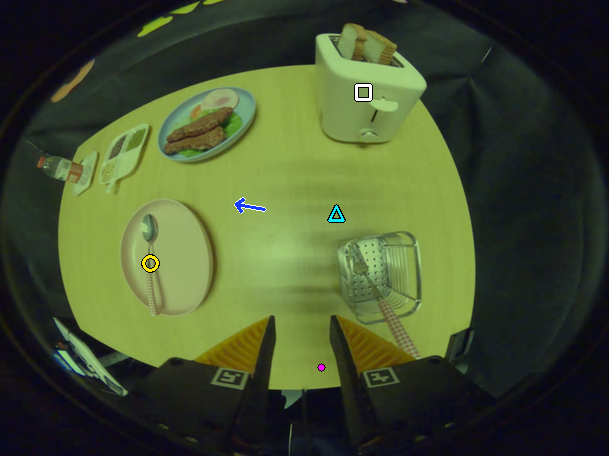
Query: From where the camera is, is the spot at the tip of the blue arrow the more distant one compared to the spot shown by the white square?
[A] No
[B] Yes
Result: [B]
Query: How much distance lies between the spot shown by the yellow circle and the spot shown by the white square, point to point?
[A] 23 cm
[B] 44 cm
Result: [B]
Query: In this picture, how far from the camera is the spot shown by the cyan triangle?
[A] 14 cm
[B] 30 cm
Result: [B]
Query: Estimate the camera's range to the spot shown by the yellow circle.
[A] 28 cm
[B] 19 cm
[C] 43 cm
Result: [A]
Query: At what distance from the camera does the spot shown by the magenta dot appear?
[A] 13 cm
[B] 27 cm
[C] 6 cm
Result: [B]
